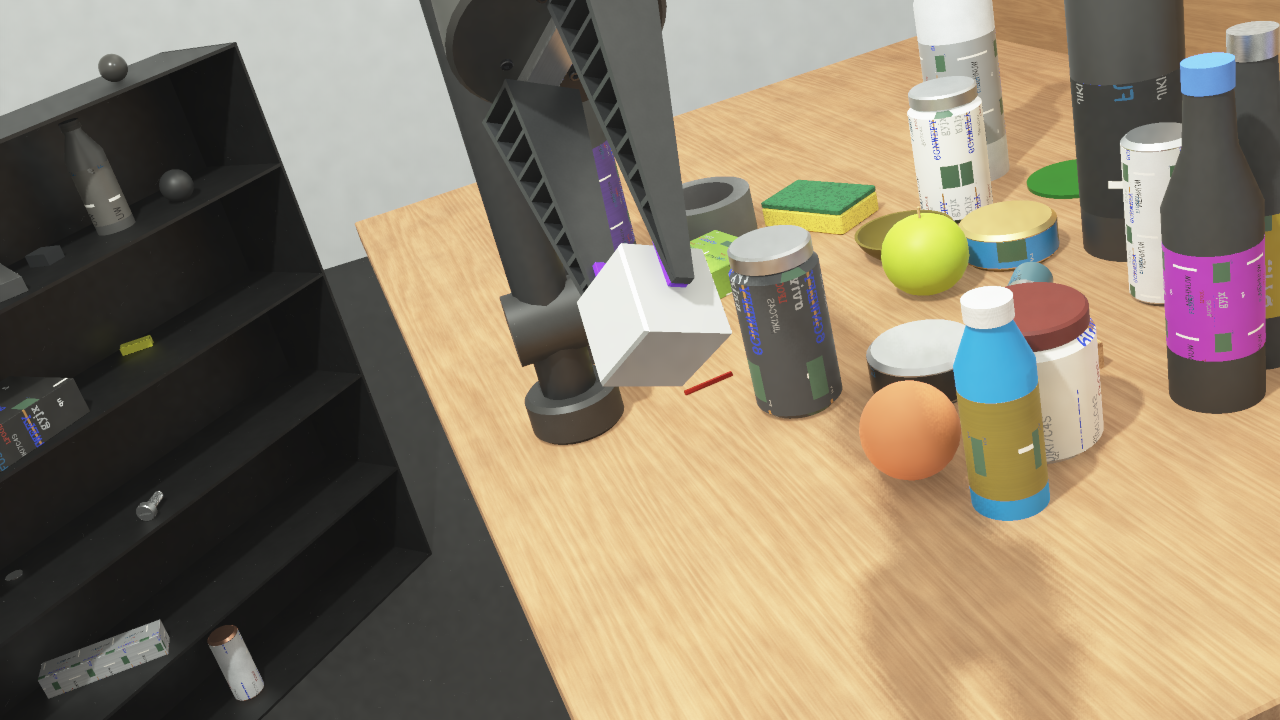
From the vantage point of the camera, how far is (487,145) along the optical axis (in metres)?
0.89

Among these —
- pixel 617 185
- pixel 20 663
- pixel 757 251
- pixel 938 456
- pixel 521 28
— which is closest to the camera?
pixel 521 28

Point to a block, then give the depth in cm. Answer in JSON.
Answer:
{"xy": [651, 320], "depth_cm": 36.7}

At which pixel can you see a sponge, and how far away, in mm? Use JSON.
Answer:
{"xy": [821, 206], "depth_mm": 1229}

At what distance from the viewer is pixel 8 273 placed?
173.7cm

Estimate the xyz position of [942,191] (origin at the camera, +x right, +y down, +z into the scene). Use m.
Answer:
(0.291, -0.162, 1.165)

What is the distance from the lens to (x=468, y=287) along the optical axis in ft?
4.40

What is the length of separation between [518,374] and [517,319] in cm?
18.7

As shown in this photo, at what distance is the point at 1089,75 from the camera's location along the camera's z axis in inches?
38.21

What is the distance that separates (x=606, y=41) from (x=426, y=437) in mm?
2543

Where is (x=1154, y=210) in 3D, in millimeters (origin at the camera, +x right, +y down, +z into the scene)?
(386, -112, 909)

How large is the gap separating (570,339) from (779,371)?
16.5 centimetres

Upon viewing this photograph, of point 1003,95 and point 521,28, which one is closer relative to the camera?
point 521,28

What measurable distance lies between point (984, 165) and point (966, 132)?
0.144 ft

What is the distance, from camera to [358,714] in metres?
2.04

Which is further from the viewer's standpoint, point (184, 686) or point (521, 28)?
point (184, 686)

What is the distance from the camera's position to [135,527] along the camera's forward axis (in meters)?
1.91

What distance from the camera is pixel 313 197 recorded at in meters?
4.07

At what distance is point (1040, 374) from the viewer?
2.506ft
